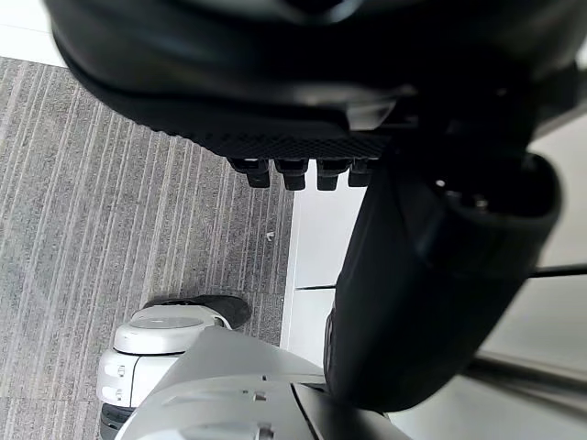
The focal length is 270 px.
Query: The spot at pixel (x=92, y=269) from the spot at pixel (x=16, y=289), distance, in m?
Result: 0.129 m
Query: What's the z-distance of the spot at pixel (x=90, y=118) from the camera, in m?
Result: 0.564 m
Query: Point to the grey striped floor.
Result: (x=138, y=201)
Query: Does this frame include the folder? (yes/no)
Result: no
